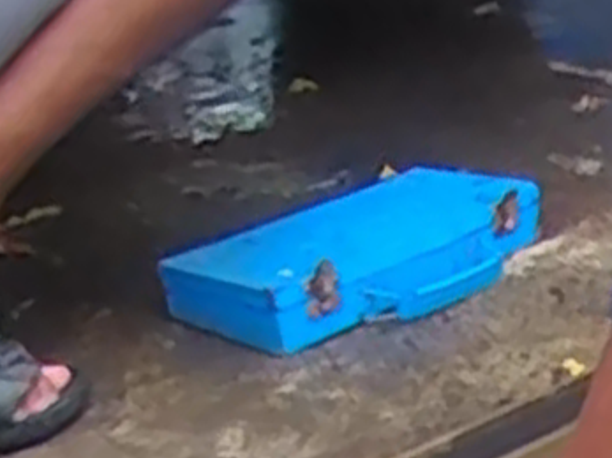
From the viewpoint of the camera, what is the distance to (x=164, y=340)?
1.031m

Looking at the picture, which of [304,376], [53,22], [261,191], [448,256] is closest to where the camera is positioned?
[53,22]

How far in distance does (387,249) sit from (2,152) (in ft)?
1.119

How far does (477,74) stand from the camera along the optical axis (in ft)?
8.295

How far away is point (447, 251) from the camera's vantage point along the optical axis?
108.0 cm

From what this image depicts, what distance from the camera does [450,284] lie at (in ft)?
3.459

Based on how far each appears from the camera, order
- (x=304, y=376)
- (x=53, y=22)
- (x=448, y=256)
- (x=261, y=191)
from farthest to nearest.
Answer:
(x=261, y=191), (x=448, y=256), (x=304, y=376), (x=53, y=22)

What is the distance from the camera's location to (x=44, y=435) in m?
0.873

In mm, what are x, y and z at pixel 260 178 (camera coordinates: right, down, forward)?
(-52, -57, 1506)

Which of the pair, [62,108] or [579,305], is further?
[579,305]

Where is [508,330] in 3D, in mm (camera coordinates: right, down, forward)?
(152, 76, 988)

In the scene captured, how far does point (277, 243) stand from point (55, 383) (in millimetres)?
218

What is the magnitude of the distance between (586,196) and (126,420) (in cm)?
54.7

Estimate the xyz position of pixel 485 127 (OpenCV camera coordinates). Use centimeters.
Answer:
(33.2, -18.7, 245.0)

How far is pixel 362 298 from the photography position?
1.020 m

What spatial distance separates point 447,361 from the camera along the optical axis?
942mm

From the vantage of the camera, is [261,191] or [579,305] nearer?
[579,305]

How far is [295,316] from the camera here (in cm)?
99.4

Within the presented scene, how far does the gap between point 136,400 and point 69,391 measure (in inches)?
1.85

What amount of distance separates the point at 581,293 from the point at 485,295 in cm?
7.4

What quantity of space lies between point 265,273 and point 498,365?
19.3cm

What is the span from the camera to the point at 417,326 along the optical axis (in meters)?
1.012

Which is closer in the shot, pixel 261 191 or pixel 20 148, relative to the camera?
pixel 20 148
